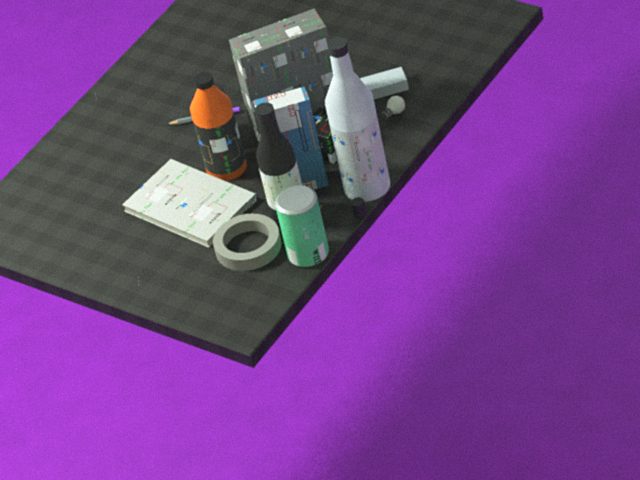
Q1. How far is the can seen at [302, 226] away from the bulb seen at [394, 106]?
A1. 0.38 m

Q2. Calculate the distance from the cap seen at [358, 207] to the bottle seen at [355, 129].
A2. 0.14 m

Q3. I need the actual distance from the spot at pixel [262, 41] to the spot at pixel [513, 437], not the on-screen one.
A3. 1.05 m

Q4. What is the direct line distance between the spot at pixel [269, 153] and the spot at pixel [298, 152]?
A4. 0.11 m

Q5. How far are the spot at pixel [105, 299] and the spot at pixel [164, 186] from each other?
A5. 0.25 m

